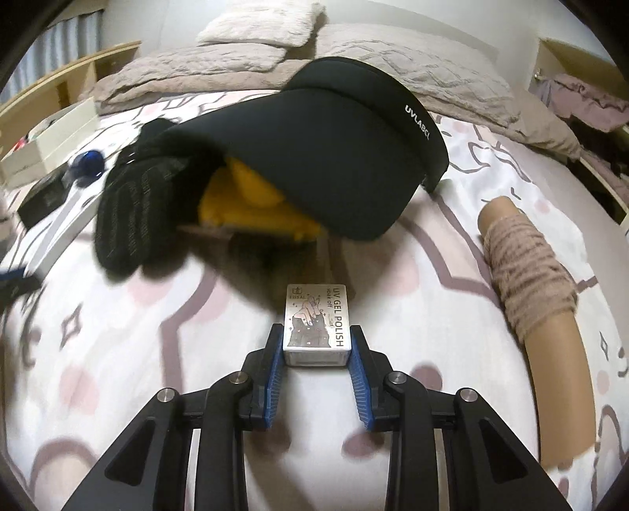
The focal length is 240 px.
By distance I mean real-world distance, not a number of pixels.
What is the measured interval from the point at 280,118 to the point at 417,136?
0.354 ft

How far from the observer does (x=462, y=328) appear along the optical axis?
0.418 ft

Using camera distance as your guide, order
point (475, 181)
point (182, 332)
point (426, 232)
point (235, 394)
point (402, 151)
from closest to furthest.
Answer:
point (235, 394) < point (182, 332) < point (402, 151) < point (426, 232) < point (475, 181)

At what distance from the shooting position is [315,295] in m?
0.120

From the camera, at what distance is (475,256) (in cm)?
16.7

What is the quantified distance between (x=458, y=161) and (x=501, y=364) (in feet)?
0.988

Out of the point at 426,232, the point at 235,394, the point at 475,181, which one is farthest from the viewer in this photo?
the point at 475,181

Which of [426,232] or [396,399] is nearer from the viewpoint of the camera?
[396,399]

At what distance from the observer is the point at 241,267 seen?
0.149 metres

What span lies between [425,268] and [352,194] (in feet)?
0.284

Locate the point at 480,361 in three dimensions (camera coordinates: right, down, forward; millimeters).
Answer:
(97, 54, 112)

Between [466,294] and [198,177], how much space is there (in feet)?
0.647

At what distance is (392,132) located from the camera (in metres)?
0.133

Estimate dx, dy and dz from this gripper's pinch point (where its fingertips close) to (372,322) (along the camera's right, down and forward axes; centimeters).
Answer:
(3.0, -0.8, 0.1)

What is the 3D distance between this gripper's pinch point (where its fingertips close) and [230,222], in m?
0.082

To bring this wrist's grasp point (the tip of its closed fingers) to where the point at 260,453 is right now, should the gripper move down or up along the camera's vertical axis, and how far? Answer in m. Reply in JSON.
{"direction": "down", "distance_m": 0.043}

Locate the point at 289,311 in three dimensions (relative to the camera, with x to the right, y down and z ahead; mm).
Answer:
(-13, 19, 114)

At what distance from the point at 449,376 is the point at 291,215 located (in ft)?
0.415

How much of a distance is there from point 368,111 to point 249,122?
0.270ft

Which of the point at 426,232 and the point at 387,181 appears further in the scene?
the point at 426,232

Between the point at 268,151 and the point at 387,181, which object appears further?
the point at 387,181

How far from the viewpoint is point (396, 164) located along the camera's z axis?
5.13 inches

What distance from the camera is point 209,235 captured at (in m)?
0.154

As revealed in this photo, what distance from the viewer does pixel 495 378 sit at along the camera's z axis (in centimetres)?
10.4

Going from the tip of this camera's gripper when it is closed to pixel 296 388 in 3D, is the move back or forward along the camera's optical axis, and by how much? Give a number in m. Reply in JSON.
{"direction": "back", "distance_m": 0.025}

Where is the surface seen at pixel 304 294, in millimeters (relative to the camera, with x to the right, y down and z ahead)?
(-6, 12, 121)

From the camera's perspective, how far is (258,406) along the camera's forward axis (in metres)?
0.067
